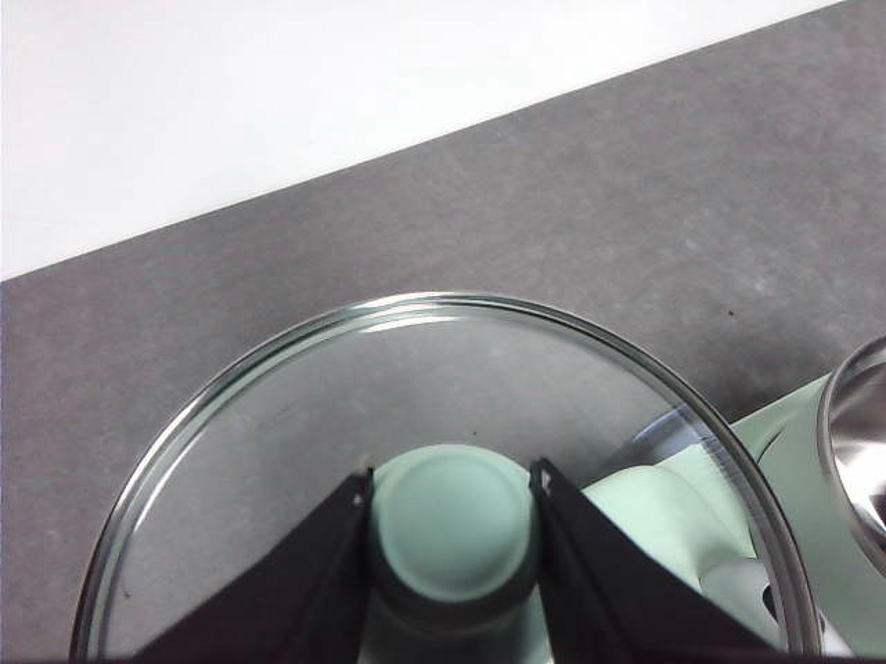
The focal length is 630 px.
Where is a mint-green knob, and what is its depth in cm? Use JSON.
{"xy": [453, 529], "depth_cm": 10.3}
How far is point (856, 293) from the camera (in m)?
0.50
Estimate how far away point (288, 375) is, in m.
0.17
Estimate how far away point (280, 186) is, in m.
0.56
